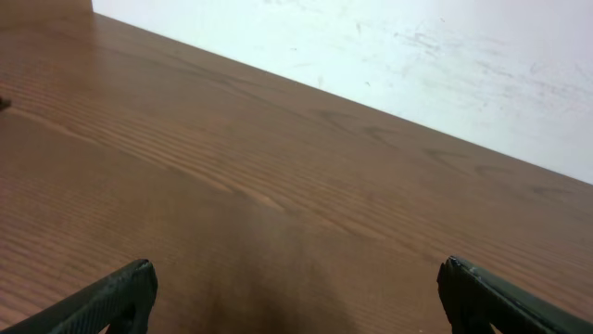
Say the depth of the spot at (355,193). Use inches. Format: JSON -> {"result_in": 15.1}
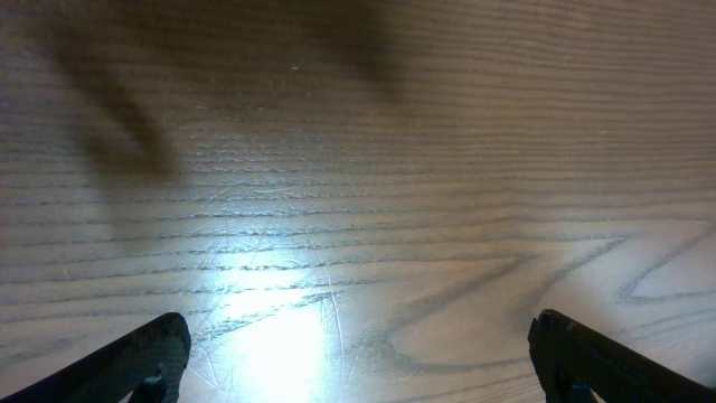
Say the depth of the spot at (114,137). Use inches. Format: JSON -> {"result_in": 4.8}
